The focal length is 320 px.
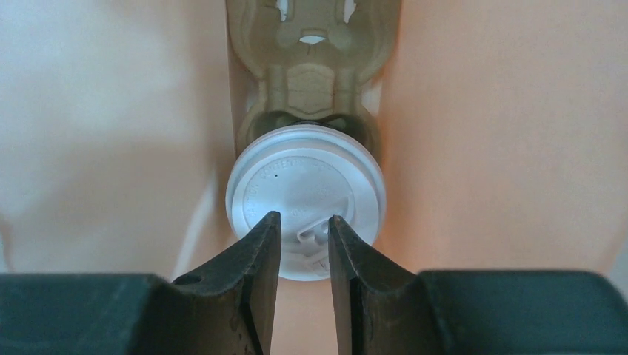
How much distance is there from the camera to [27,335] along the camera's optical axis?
1.19 inches

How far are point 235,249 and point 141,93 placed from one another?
145mm

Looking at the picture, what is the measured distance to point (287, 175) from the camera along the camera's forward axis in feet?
0.563

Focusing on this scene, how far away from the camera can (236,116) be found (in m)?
0.223

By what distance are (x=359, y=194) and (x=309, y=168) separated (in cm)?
3.1

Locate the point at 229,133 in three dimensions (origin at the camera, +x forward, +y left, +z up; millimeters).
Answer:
(223, 56, 33)

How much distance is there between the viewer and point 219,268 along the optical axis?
8.2 centimetres

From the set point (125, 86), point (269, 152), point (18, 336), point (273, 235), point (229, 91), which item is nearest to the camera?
point (18, 336)

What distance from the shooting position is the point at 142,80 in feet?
0.629

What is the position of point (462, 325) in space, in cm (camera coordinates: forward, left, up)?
(3.1, -1.5, -1.4)

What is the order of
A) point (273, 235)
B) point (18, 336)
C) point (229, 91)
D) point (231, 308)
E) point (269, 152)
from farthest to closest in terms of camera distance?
point (229, 91)
point (269, 152)
point (273, 235)
point (231, 308)
point (18, 336)

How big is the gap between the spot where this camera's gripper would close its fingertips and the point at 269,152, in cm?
4.1

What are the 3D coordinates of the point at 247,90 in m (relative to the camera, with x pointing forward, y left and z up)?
(0.222, 0.043, 0.063)

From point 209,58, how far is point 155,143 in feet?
0.212

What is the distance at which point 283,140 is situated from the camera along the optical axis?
16.9cm

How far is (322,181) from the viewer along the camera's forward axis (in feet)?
0.566

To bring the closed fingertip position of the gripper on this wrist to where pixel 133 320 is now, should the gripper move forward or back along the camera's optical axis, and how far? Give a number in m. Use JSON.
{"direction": "back", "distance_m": 0.118}

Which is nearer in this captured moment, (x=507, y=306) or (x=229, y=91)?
(x=507, y=306)

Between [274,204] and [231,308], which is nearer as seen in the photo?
[231,308]

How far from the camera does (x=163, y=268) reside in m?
0.212

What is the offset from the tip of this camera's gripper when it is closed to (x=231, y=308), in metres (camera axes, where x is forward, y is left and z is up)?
(-0.093, 0.011, -0.004)

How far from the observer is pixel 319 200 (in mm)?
176

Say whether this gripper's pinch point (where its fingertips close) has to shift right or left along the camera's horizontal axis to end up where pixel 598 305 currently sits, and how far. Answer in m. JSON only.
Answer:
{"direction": "right", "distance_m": 0.032}

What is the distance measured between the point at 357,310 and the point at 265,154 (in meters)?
0.117

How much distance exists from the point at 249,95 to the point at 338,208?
0.106 metres

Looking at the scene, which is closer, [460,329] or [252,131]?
[460,329]

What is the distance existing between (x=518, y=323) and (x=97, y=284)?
43 millimetres
